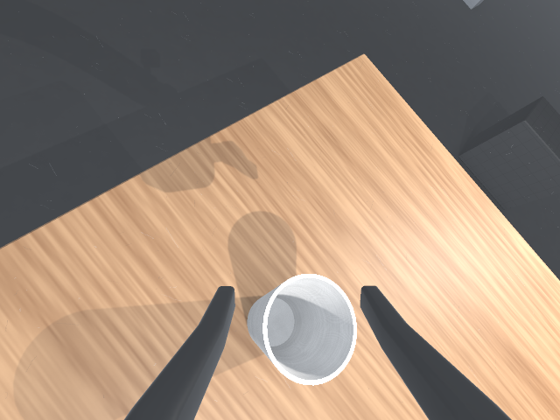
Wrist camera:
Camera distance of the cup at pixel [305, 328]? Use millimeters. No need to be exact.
273 mm
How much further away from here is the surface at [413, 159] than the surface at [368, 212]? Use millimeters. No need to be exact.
61 mm
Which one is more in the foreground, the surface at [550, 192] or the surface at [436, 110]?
the surface at [550, 192]
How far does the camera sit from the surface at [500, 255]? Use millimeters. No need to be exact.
435 mm
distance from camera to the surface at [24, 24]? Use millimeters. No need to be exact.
1001 mm
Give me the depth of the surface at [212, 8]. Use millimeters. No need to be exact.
1316 mm
